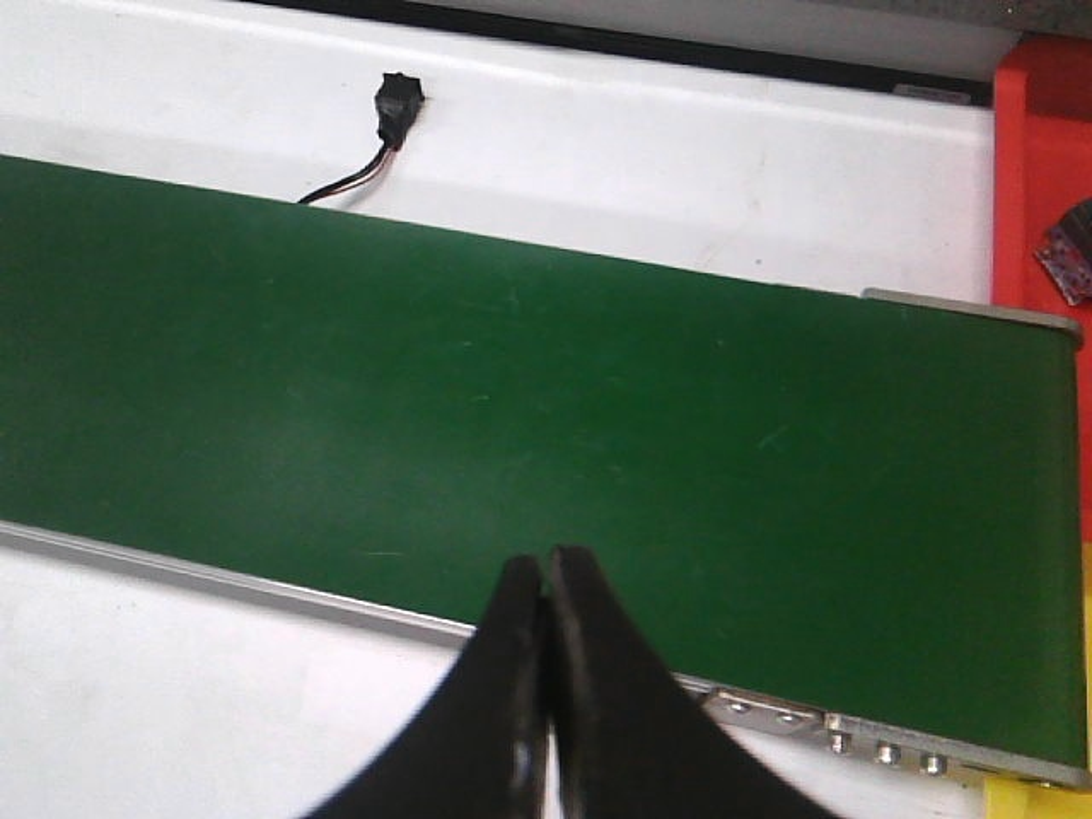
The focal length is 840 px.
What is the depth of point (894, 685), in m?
0.259
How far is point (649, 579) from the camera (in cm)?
27.5
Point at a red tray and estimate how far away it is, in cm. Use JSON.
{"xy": [1045, 81], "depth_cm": 41.4}
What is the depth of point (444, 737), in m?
0.072
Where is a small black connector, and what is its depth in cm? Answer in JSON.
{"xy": [400, 98], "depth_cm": 44.0}
